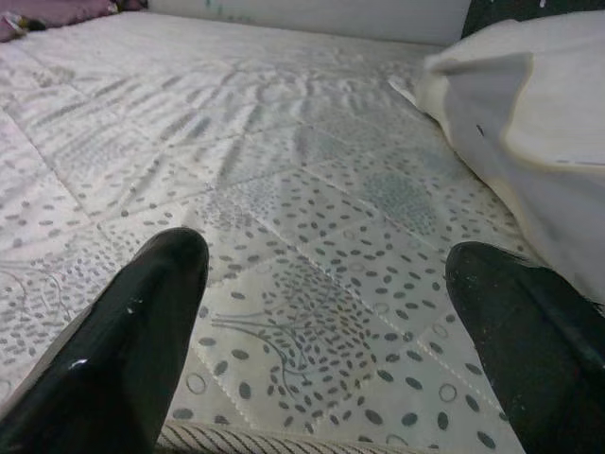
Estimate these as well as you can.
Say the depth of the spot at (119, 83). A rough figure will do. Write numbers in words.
Five hundred fifty-nine millimetres.

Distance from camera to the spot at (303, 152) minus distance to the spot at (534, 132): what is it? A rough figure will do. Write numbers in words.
Eighty-six millimetres.

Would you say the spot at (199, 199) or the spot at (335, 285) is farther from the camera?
The spot at (199, 199).

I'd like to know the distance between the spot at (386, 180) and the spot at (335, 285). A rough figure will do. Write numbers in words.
One hundred seventy-seven millimetres.

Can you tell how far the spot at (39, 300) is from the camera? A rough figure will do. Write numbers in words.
Two hundred eleven millimetres.

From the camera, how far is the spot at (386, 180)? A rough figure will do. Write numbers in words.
Three hundred ninety millimetres.

